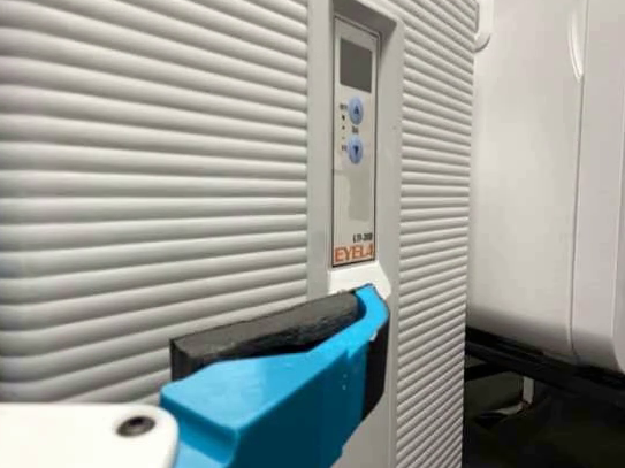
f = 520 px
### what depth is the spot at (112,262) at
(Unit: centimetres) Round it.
16 centimetres

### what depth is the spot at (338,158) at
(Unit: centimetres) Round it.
25 centimetres

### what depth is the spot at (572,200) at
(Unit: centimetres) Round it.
37 centimetres

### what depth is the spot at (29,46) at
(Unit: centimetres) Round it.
14 centimetres

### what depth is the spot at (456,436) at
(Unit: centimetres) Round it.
38 centimetres

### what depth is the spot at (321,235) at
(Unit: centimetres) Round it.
24 centimetres

